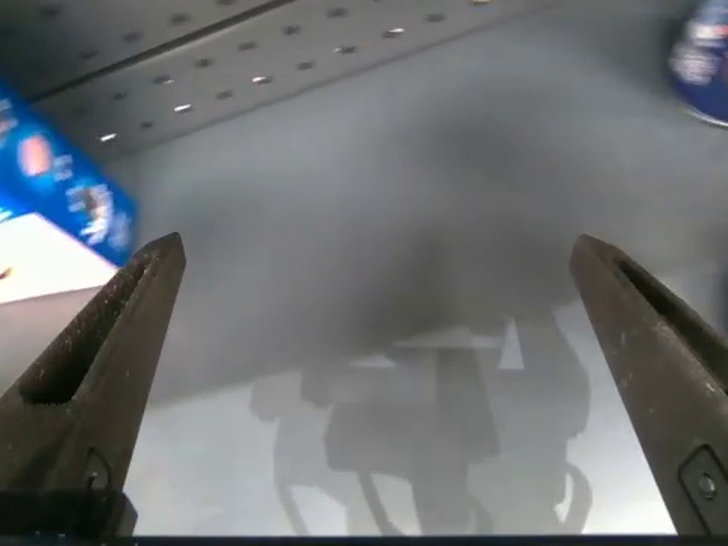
- what depth is the surface at [701, 263] at
Give it in inches. Round it.
= 8
- Relative to the camera, is the surface at [484, 343] farther off than the surface at [311, 38]?
= no
- From where the camera sits, does the surface at [357, 220] lie nearer than the surface at [483, 414]?
= no
- Quick check: how far is the surface at [467, 398] from the surface at [701, 263] in inches? Round it.
= 4
- Report the depth value at the surface at [38, 181]. Give it in inches. Round it.
= 8
